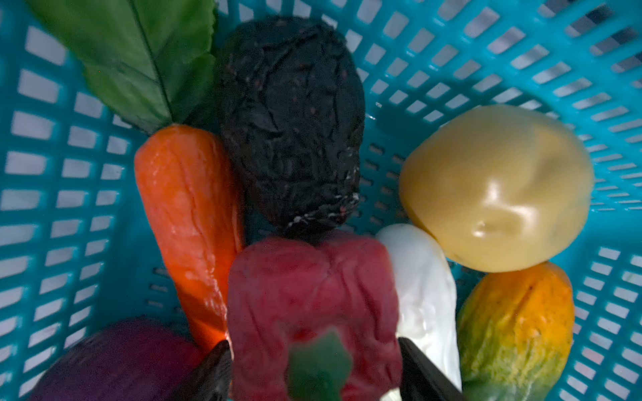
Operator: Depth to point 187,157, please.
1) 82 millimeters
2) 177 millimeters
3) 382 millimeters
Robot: 1
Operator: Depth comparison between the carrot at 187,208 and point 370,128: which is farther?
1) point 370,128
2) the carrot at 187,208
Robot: 1
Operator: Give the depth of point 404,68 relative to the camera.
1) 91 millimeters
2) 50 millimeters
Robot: 1
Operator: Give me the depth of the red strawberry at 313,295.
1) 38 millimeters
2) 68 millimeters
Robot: 2
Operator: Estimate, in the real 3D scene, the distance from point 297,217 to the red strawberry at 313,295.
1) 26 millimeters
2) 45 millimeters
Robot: 1
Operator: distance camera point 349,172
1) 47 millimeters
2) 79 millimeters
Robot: 2
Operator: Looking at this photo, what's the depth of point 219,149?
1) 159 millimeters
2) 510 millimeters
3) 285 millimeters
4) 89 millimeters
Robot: 4
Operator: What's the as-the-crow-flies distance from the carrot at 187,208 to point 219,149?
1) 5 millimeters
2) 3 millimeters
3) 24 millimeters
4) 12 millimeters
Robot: 3
